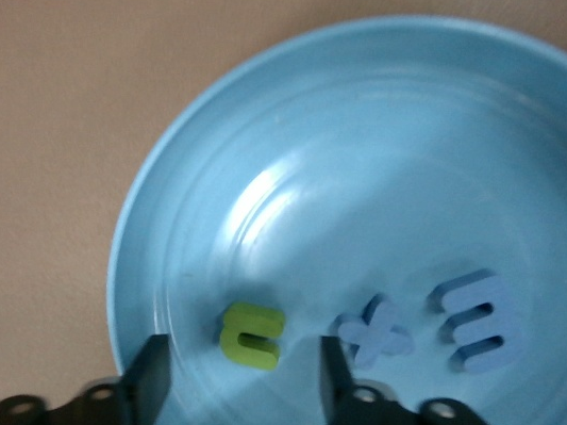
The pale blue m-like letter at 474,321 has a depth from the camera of 0.15 m.
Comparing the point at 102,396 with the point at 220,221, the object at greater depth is the point at 220,221.
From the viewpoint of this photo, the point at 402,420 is 0.11 m away.
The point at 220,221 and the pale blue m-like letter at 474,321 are 0.10 m apart.
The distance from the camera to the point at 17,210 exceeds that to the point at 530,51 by 0.05 m.
